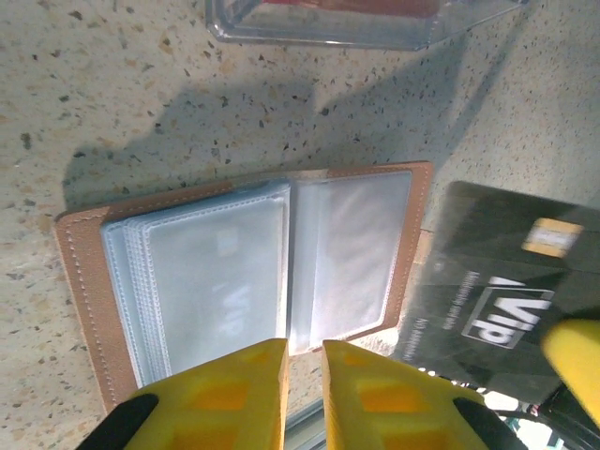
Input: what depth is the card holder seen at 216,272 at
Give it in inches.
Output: 5.3 inches
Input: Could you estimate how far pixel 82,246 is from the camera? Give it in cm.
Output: 11.1 centimetres
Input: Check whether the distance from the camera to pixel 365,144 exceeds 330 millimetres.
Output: nope
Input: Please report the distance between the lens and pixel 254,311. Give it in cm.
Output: 15.4 centimetres
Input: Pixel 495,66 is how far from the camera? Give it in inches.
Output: 8.4 inches
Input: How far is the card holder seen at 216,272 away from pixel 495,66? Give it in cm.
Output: 20.0 centimetres
